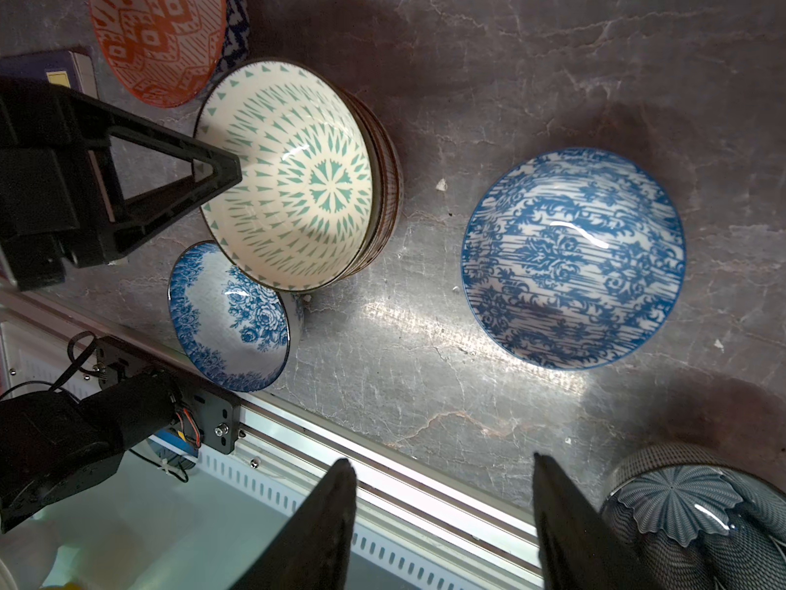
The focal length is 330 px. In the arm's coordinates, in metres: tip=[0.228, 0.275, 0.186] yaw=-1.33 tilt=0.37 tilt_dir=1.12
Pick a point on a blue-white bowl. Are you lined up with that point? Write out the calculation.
Blue-white bowl: pixel (574, 236)
Going straight down, the gripper lands at: (497, 331)
Gap right in the image: about 0.044 m
Gap up in the image: about 0.054 m
Image right, in the arm's axes = (cos(yaw), sin(yaw)) = (cos(-1.33), sin(-1.33)) = (0.238, -0.971)
Image up, in the arm's axes = (-sin(yaw), cos(yaw)) = (0.971, 0.238)
Move = gap right * image right + gap up * image up = 0.044 * (0.238, -0.971) + 0.054 * (0.971, 0.238) = (0.063, -0.030) m
New position = tip + move = (0.228, 0.275) + (0.063, -0.030) = (0.291, 0.245) m
Distance to move = sqrt(0.063^2 + (-0.030)^2) = 0.070 m
Lined up (within 0.02 m)? 0.070 >= 0.02, so no
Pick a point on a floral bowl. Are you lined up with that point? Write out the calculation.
Floral bowl: pixel (708, 525)
Going straight down, the gripper lands at: (497, 331)
Gap right in the image: about 0.151 m
Gap up in the image: about -0.135 m
Image right, in the arm's axes = (cos(yaw), sin(yaw)) = (cos(-1.33), sin(-1.33)) = (0.238, -0.971)
Image up, in the arm's axes = (-sin(yaw), cos(yaw)) = (0.971, 0.238)
Move = gap right * image right + gap up * image up = 0.151 * (0.238, -0.971) + (-0.135) * (0.971, 0.238) = (-0.095, -0.179) m
New position = tip + move = (0.228, 0.275) + (-0.095, -0.179) = (0.133, 0.096) m
Distance to move = sqrt((-0.095)^2 + (-0.179)^2) = 0.203 m
Lined up (within 0.02 m)? 0.203 >= 0.02, so no
